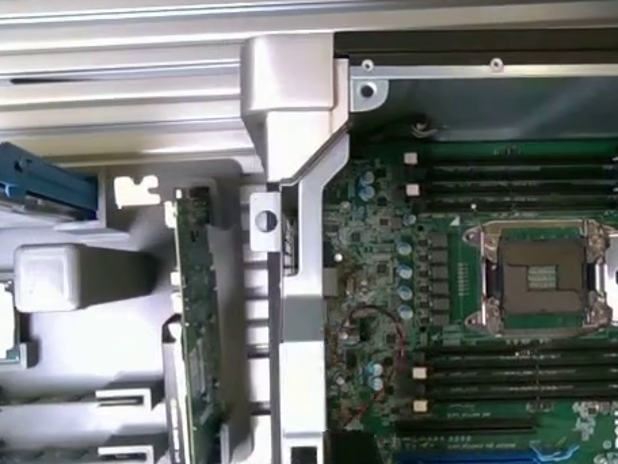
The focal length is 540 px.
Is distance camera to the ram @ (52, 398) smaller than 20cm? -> no
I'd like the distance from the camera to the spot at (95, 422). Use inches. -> 14.0in
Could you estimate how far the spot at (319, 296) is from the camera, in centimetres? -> 21.5cm
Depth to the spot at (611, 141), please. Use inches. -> 13.9in
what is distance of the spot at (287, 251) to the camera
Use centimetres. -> 21.7cm
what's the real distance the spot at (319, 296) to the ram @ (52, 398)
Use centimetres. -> 24.2cm
